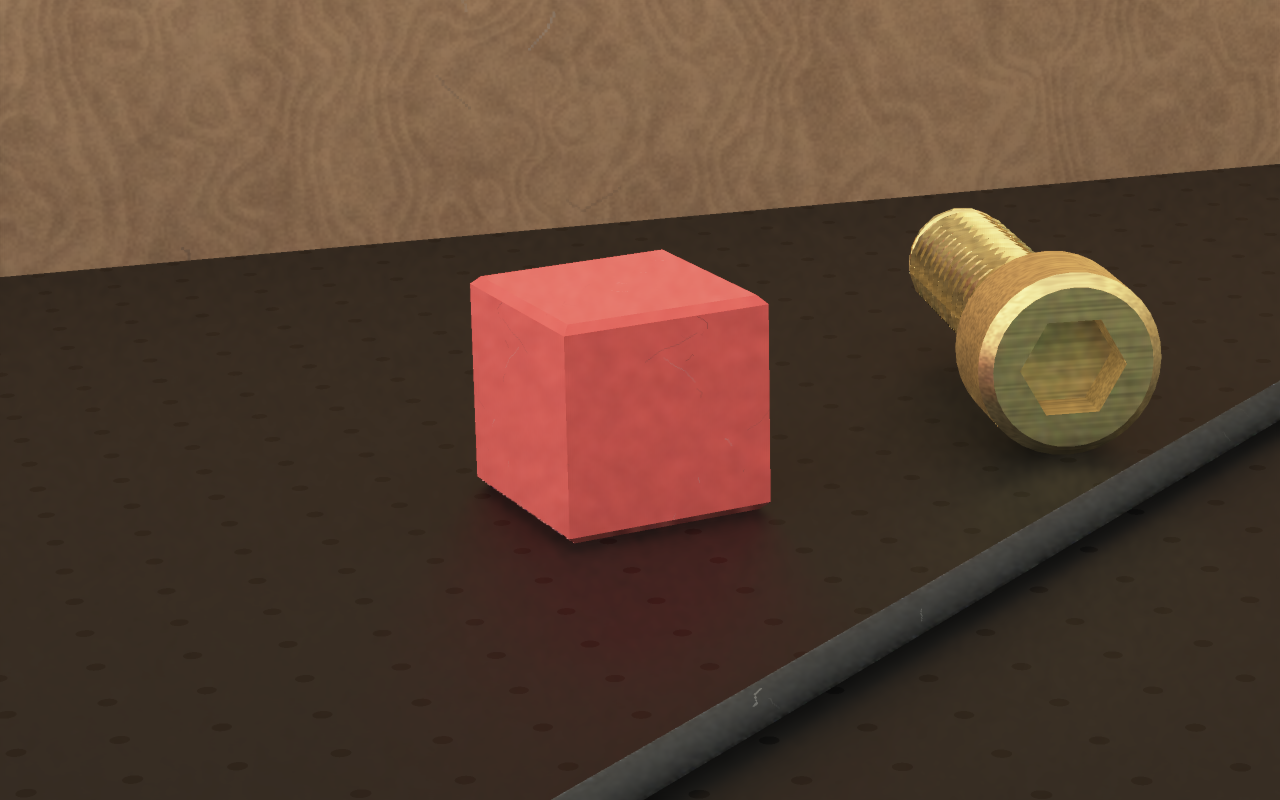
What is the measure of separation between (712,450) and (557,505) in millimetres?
26

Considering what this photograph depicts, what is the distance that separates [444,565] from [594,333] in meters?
0.042

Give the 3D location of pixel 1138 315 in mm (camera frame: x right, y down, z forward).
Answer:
(81, -14, 538)

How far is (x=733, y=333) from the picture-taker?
51.0 cm

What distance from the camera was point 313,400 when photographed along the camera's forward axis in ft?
1.913

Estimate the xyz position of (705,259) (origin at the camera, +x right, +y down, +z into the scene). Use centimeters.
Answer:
(1.3, -2.8, 66.9)

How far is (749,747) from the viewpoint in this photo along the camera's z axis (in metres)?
0.432

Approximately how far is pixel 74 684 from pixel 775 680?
0.321ft

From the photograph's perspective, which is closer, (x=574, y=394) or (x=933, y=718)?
(x=933, y=718)

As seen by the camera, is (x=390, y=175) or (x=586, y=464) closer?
(x=586, y=464)

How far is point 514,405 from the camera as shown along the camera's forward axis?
51.8 centimetres

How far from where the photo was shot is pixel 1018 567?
48.7 cm

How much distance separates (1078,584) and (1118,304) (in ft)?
0.218

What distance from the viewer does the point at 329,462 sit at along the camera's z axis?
0.550 meters

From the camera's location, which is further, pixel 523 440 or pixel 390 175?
pixel 390 175

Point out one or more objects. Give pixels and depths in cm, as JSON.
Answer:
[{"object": "block", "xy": [621, 393], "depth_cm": 50.4}]

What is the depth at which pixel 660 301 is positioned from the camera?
51.0 centimetres

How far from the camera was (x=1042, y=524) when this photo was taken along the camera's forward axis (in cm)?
49.6
